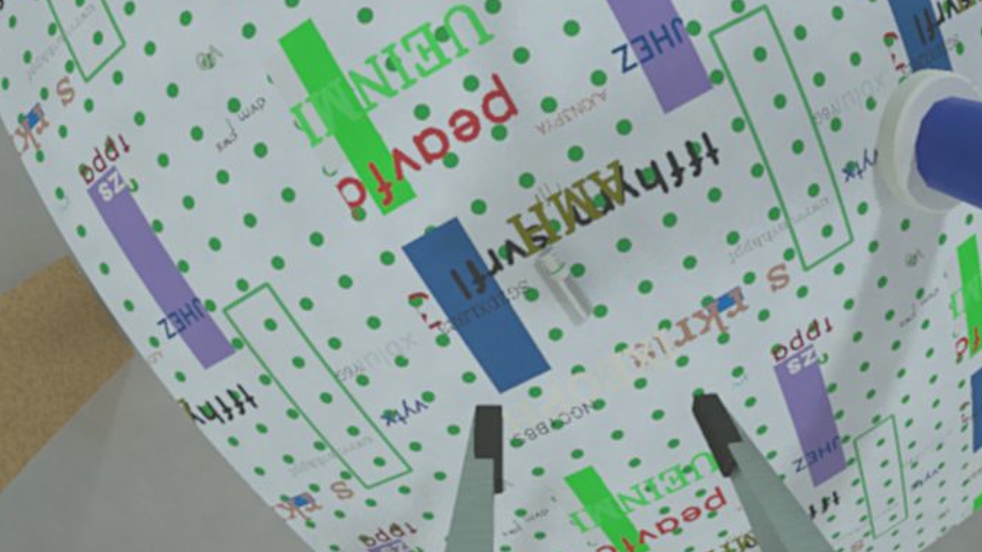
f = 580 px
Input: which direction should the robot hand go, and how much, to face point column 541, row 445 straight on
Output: The end effector points straight at point column 541, row 445 after shifting 0.007 meters left and 0.132 meters down.
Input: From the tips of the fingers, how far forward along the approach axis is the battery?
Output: Depth-wise, along the approach, the battery lies in front of the fingers by 0.134 meters.
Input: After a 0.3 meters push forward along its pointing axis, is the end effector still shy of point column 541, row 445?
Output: No.
